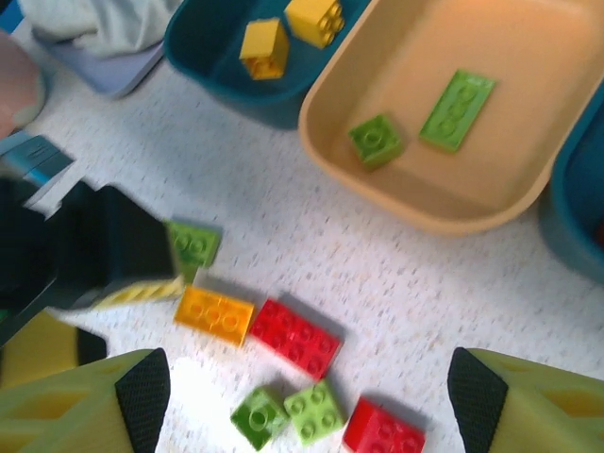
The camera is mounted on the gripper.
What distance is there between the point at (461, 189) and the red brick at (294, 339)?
Around 6.6 in.
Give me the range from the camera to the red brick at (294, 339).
The depth is 10.5 in.
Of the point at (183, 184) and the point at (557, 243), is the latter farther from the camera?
No
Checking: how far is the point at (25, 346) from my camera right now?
About 7.9 in from the camera.
